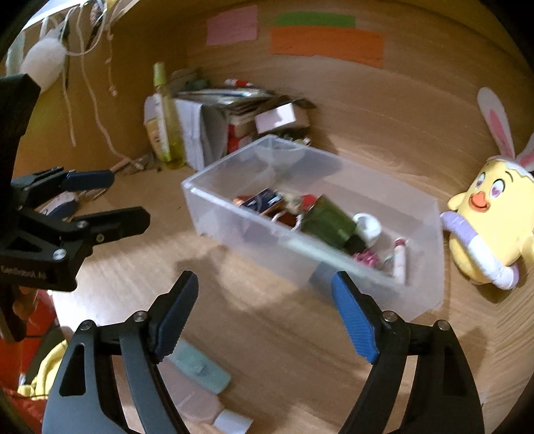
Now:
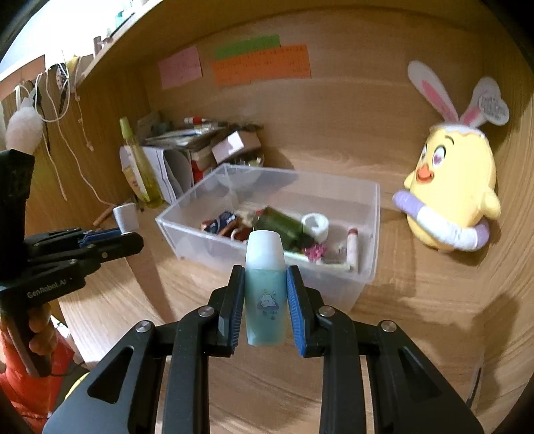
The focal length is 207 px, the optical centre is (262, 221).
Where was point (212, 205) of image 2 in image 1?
[246, 179]
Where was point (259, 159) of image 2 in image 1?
[307, 140]
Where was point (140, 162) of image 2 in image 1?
[168, 115]
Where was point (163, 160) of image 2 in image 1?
[198, 116]
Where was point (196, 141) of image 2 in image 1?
[240, 103]
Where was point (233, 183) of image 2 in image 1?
[274, 159]
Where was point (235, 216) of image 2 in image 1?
[280, 198]
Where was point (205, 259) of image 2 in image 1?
[235, 243]
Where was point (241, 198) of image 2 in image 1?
[279, 178]
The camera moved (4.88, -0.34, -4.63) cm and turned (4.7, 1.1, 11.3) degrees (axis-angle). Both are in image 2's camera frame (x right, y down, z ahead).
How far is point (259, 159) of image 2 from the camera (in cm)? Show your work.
In image 1: (307, 140)
Lens distortion: too large to triangulate
Estimated depth ≈ 38.1 cm
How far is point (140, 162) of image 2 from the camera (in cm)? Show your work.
In image 1: (168, 115)
Lens distortion: too large to triangulate
Estimated depth ≈ 36.8 cm
